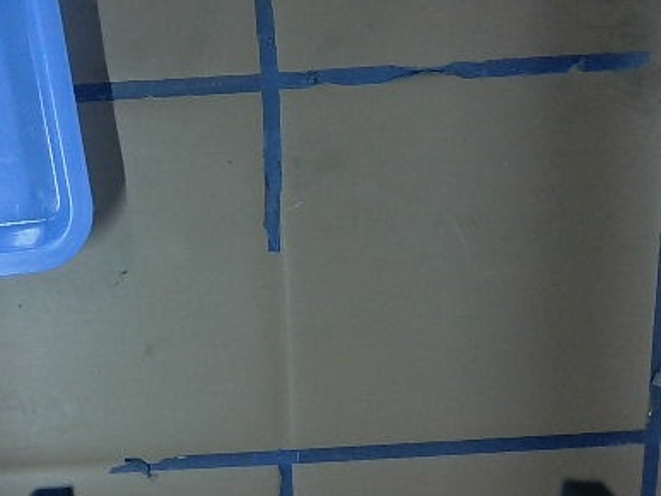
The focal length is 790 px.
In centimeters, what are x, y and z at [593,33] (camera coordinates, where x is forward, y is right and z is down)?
(46.3, 15.1, -12.4)

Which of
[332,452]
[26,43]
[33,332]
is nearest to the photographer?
[26,43]

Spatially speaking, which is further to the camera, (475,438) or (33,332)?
(475,438)

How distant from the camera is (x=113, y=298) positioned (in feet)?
1.565

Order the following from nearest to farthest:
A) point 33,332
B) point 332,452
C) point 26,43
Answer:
1. point 26,43
2. point 33,332
3. point 332,452

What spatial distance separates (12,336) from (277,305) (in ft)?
0.542

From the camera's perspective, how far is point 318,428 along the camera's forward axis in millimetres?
514

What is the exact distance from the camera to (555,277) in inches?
19.75

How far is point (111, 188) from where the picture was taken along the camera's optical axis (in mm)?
459

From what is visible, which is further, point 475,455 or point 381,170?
point 475,455

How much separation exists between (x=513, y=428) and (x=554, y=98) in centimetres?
21.1

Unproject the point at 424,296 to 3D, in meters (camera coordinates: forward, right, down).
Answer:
(0.497, 0.057, 0.030)

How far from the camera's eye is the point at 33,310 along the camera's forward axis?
474 millimetres

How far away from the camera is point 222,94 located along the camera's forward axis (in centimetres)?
45.1

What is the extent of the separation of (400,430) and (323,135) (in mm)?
197

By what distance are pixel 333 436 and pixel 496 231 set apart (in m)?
0.166

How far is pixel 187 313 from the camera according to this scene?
1.589 ft

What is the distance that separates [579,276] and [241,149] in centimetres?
22.2

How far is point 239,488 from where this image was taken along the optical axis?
20.47 inches

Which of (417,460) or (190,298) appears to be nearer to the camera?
(190,298)

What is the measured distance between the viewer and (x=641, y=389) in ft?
1.732

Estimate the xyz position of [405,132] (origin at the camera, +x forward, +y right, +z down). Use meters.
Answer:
(0.468, 0.044, -0.068)

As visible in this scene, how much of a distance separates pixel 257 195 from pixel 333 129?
60 millimetres
